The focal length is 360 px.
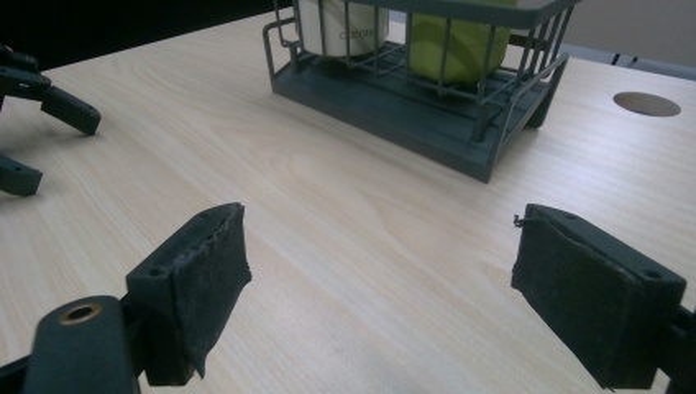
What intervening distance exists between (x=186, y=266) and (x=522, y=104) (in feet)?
0.822

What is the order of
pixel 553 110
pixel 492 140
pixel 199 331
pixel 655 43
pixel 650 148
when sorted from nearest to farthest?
pixel 199 331 → pixel 492 140 → pixel 650 148 → pixel 553 110 → pixel 655 43

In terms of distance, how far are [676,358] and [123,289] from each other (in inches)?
8.39

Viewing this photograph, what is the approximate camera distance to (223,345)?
0.158 metres

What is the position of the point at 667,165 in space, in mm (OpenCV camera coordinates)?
(220, -22, 244)

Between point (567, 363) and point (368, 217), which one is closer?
point (567, 363)

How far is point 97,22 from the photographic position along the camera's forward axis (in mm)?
631

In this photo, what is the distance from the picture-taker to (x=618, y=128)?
0.923 ft

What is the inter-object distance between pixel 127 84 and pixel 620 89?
0.502 m

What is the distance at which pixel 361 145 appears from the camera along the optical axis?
277mm

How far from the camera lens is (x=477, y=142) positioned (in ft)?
0.791

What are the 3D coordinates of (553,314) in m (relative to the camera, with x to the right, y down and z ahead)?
(0.048, 0.027, 0.083)

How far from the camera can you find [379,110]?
11.10 inches

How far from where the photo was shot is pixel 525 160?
0.254m

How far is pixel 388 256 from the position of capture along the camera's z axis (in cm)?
19.2

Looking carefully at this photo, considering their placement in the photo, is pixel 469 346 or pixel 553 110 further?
pixel 553 110

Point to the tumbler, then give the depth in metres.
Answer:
(342, 25), 0.272 metres

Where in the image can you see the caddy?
(427, 105)

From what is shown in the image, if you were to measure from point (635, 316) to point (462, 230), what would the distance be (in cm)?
14.2
